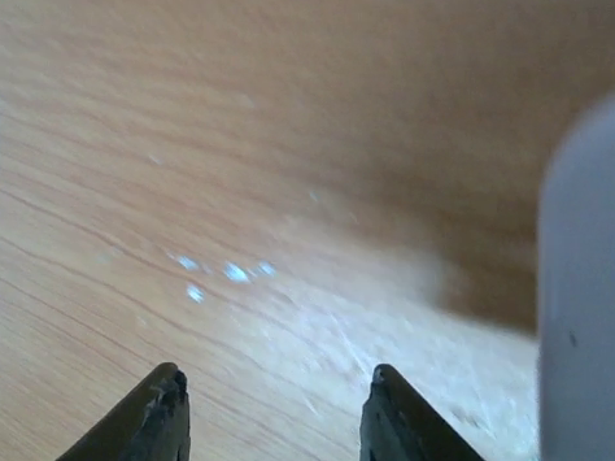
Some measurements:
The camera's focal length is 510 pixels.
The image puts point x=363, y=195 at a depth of 111 mm.
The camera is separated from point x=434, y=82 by 98 mm.
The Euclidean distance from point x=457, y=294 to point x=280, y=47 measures 65 mm.
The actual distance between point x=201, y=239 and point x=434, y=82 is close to 72 mm.
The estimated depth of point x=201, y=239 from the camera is 135 mm.
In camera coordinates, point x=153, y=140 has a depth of 133 mm.
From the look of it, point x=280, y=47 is 109 mm from the camera.
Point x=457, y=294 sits 108 mm from the camera.
